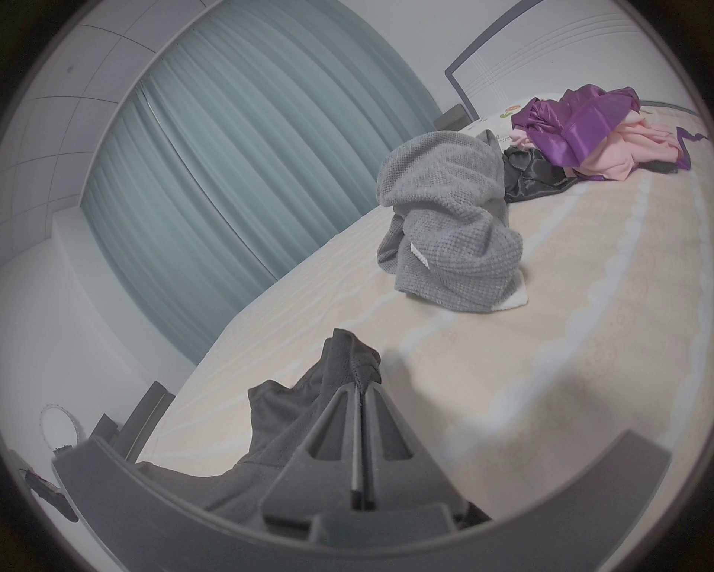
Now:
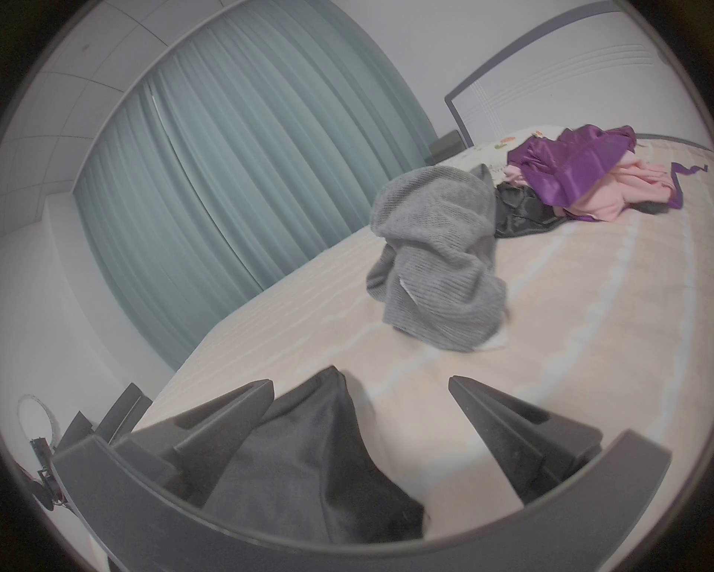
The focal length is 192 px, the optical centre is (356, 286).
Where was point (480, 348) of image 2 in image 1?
[499, 307]
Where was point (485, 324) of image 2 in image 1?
[501, 278]
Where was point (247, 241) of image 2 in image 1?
[258, 234]
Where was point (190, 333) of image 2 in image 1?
[210, 329]
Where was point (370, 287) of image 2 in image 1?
[382, 261]
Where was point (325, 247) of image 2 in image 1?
[336, 232]
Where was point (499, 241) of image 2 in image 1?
[510, 206]
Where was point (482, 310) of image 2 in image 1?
[497, 263]
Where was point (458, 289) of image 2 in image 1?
[470, 242]
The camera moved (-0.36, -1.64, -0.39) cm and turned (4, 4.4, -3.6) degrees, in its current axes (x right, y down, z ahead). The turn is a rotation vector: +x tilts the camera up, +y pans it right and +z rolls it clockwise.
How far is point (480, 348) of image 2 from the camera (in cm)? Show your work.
Same point in image 1: (499, 307)
Lens distortion: too large to triangulate
Depth ≈ 11.5 cm
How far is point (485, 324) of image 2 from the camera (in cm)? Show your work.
Same point in image 1: (501, 278)
Lens distortion: too large to triangulate
Depth ≈ 10.5 cm
